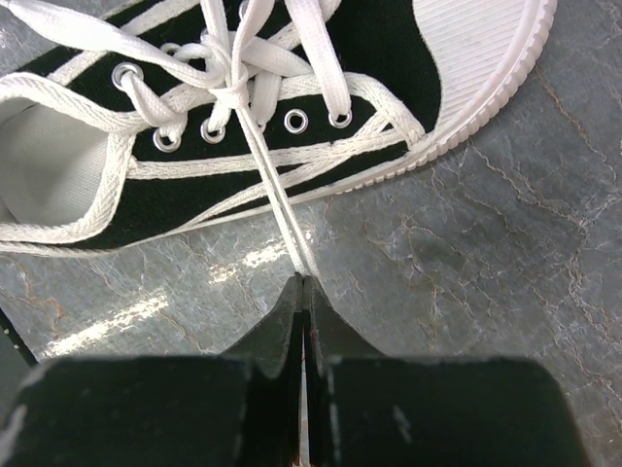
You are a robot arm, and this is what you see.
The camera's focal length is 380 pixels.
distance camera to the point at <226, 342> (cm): 22.2
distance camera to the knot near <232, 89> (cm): 11.3
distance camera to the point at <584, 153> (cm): 16.5
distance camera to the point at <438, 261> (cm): 18.9
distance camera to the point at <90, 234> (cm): 13.3
